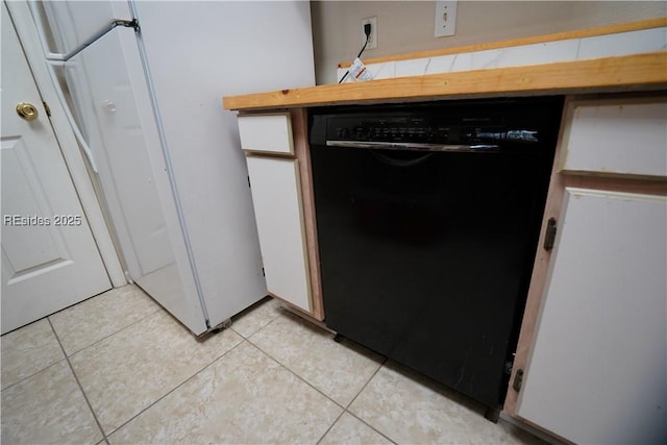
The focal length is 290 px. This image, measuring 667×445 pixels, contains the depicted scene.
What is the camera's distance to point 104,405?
910 mm

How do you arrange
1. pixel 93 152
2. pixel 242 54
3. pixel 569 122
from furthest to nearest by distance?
pixel 93 152 > pixel 242 54 > pixel 569 122

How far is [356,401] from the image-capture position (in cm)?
87

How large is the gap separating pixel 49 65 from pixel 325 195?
125 centimetres

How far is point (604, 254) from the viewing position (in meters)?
0.48

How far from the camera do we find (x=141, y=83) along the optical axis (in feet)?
2.71

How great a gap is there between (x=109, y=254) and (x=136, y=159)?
85cm

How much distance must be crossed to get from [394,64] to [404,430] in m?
1.23

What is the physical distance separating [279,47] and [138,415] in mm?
1362

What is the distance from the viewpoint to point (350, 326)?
0.98 metres

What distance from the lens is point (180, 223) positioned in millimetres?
983

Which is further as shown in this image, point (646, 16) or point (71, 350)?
point (71, 350)

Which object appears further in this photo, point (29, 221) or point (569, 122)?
point (29, 221)

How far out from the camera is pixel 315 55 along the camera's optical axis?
1.38 metres

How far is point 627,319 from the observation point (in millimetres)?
488

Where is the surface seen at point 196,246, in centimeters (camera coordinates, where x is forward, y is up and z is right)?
(103, -9, -49)

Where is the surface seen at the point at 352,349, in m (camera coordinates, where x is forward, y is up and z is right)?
(1.07, -0.47, 0.07)

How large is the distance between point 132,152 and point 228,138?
12.1 inches

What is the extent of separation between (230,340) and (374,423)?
2.08 ft

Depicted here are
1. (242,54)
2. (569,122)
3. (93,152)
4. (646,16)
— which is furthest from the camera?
(93,152)

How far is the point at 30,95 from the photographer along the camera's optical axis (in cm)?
118

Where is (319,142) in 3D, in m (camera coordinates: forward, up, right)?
(0.78, 0.22, -0.04)

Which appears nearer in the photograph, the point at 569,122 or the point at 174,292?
the point at 569,122
